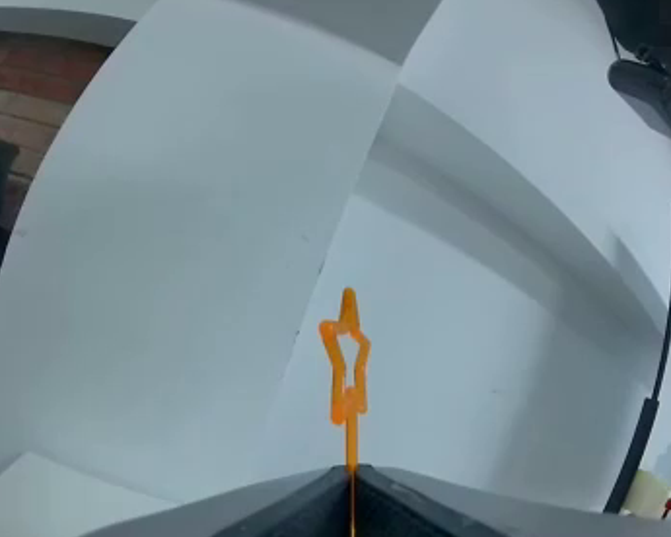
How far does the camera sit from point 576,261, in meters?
0.708 m

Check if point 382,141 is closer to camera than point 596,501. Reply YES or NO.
YES

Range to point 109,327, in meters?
0.290 m

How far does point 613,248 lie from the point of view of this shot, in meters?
0.646 m

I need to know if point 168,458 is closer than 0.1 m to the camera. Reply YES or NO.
NO

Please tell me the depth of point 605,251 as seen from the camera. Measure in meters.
0.627 m

